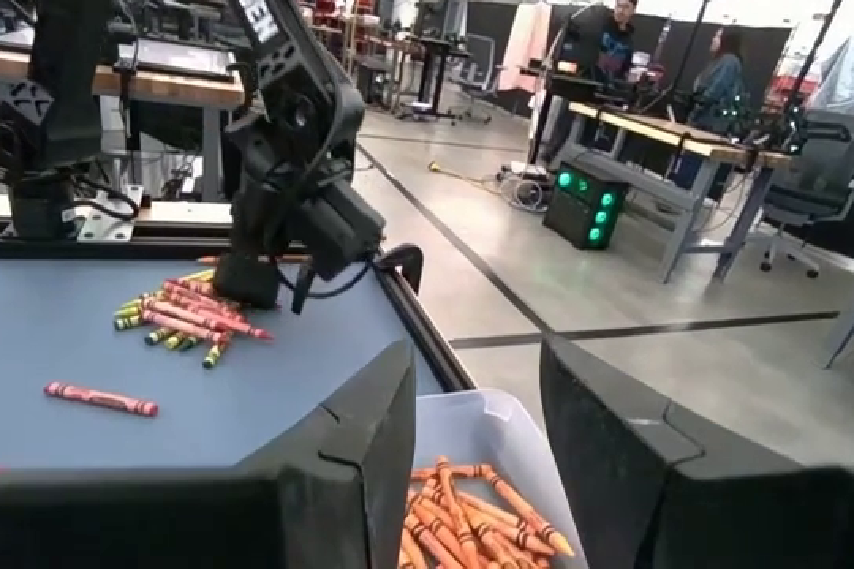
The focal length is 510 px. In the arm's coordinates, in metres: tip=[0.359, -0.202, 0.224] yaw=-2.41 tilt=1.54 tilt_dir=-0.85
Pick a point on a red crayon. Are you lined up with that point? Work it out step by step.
Red crayon: at (68, 392)
Where the gripper would land if lowered straight down: below the image
Error right in the image ~ -0.236 m
Error up in the image ~ 0.219 m
Image right, in the arm's axes = (cos(yaw), sin(yaw)) = (cos(-2.41), sin(-2.41)) = (-0.744, -0.668)
Image up, in the arm's axes = (-sin(yaw), cos(yaw)) = (0.668, -0.744)
Move = error right * image right + error up * image up = -0.236 * (-0.744, -0.668) + 0.219 * (0.668, -0.744) = (0.322, -0.005) m
New position = tip + move = (0.359, -0.202) + (0.322, -0.005) = (0.681, -0.207) m
Distance to move = sqrt(0.322**2 + (-0.005)**2) = 0.322 m
Lined up (within 0.02 m)? 0.322 >= 0.02, so no
